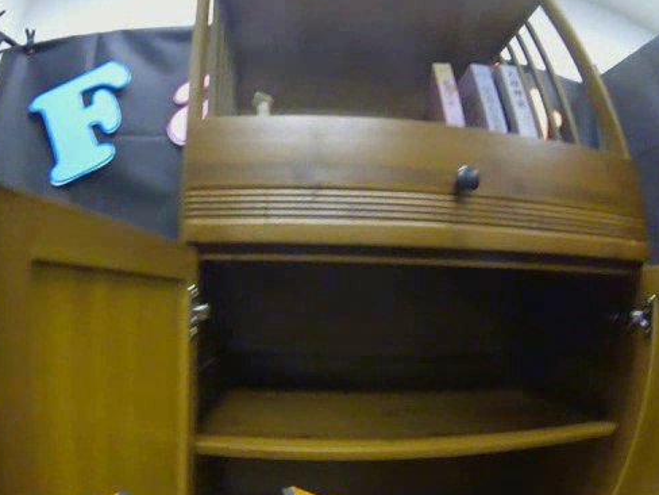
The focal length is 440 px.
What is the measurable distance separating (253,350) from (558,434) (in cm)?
49.2

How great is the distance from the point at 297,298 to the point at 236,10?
1.911 ft

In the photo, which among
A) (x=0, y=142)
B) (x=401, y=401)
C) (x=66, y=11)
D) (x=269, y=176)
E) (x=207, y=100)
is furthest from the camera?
(x=66, y=11)

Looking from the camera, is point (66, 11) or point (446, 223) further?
point (66, 11)

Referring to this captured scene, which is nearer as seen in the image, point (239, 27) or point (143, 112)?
point (239, 27)

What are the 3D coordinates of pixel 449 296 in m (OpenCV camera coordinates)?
(0.213, 0.091, 0.739)

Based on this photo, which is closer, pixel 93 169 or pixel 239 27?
pixel 239 27

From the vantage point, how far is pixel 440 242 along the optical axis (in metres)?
0.398

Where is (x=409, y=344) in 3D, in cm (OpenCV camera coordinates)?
(14.4, 18.2, 72.2)

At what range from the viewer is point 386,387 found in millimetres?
688

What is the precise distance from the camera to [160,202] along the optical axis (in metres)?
0.820

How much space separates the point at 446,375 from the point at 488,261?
0.390 metres

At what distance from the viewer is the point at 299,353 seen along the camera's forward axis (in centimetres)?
69.7

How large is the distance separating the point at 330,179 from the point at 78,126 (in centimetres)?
71.8

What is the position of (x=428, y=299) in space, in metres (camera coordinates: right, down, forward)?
(0.175, 0.097, 0.736)

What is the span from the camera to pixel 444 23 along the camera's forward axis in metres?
0.698

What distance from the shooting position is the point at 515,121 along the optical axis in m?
0.665

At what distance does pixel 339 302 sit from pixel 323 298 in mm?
28

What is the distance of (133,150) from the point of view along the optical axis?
83.0 centimetres

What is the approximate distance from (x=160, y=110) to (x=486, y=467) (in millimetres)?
1089

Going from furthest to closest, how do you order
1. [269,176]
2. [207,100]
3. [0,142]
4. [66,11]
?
[66,11] → [0,142] → [207,100] → [269,176]

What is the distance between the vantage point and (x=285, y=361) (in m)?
0.691

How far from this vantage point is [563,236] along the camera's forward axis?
0.413 meters
